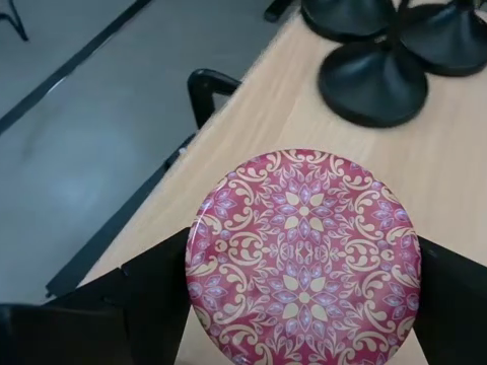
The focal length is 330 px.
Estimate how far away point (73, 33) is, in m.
1.760
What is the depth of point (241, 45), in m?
1.743
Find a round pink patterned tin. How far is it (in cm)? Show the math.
Position in the image: (303, 254)
Endpoints: (186, 257), (420, 257)
Size in pixels = 420 - 186 = 234 px
True size ≈ 6.0 cm
Depth = focal length · true size / size in pixels = 330 · 6.0 / 234 = 8.5 cm
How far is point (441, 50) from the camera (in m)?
0.208
